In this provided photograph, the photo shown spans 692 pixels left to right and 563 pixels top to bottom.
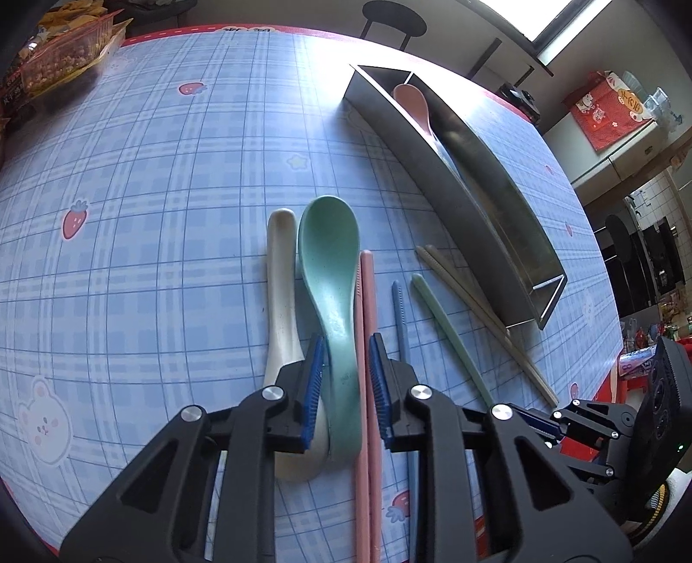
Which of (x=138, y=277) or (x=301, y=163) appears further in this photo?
(x=301, y=163)

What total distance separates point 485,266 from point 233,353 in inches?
7.22

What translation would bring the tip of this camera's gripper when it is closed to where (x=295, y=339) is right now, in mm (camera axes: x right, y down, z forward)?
(-26, -3, 2)

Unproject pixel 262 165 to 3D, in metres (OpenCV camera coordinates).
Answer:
(-0.059, -0.079, 0.169)

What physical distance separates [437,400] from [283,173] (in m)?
0.166

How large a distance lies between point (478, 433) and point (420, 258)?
139 millimetres

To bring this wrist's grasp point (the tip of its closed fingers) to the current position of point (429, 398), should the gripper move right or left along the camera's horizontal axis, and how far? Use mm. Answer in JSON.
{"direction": "right", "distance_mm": 27}

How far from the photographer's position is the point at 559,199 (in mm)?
363

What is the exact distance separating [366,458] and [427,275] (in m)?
0.127

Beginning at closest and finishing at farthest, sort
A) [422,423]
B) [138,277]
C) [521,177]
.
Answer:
[422,423] < [138,277] < [521,177]

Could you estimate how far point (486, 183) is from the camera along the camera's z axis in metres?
0.235

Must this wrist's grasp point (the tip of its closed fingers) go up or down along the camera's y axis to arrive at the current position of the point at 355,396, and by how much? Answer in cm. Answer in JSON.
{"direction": "down", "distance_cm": 2.2}

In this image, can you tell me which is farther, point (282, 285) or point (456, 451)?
point (282, 285)

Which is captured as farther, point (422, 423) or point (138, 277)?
point (138, 277)

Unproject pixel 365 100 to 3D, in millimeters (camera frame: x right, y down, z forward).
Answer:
(18, -166, 210)

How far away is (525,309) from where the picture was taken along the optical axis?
166mm

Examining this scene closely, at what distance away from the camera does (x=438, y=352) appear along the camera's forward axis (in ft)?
0.548

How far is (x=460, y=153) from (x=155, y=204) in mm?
280

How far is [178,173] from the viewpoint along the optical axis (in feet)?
0.477

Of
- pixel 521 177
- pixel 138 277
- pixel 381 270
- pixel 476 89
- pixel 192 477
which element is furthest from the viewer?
pixel 476 89

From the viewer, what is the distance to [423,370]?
15.9 cm

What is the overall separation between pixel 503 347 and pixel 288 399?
188 mm

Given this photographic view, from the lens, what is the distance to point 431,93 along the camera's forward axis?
231 millimetres

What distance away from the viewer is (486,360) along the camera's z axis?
17.9 centimetres

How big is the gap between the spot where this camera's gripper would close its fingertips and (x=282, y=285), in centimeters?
4.7

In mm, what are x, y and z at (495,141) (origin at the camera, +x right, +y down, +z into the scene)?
(231, -212, 326)

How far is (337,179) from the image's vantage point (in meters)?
0.186
